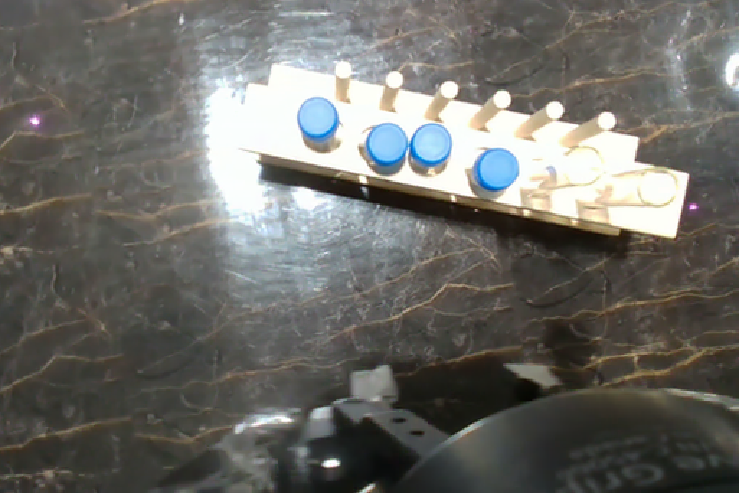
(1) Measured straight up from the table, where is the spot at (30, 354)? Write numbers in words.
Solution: Zero inches
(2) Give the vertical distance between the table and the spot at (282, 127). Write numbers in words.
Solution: Three inches
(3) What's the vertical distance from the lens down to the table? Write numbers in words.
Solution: Seventeen inches
